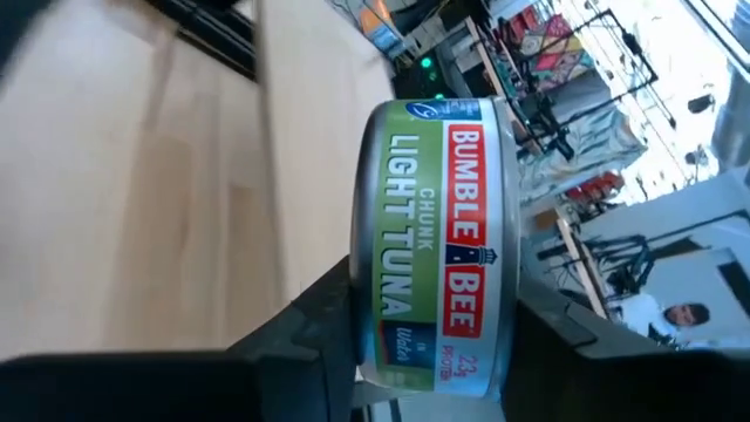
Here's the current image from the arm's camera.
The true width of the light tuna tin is 35mm.
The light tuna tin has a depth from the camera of 77mm.
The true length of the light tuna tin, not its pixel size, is 69mm.
